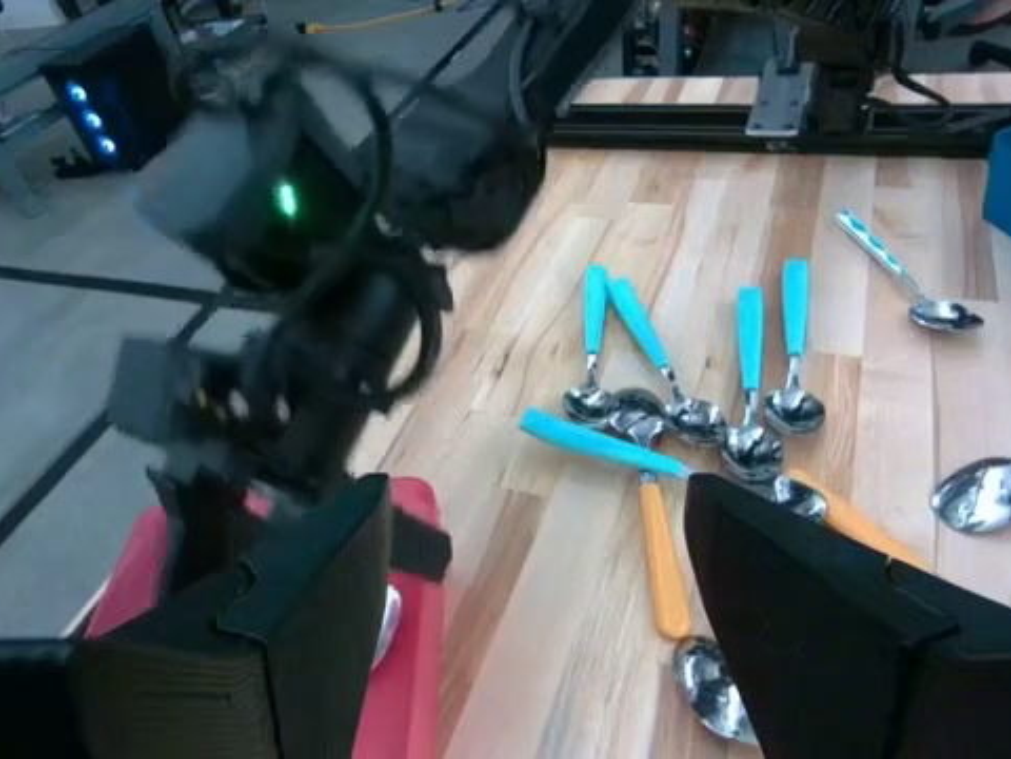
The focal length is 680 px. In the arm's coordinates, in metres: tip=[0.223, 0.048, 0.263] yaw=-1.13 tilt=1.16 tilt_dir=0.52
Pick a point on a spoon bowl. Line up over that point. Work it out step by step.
Spoon bowl: at (706, 684)
Spot straight below the gripper: below the picture
Offset right in the picture ≈ 0.062 m
Offset up in the picture ≈ 0.077 m
Picture right, in the arm's axes = (cos(yaw), sin(yaw)) = (cos(-1.13), sin(-1.13)) = (0.427, -0.904)
Picture up, in the arm's axes = (-sin(yaw), cos(yaw)) = (0.904, 0.427)
Move = offset right · picture right + offset up · picture up = 0.062 · (0.427, -0.904) + 0.077 · (0.904, 0.427) = (0.096, -0.023) m
New position = tip + move = (0.223, 0.048) + (0.096, -0.023) = (0.319, 0.025) m
Distance to move = √(0.096² + (-0.023)²) = 0.099 m
Lined up already (within 0.02 m)? 0.099 ≥ 0.02, so no
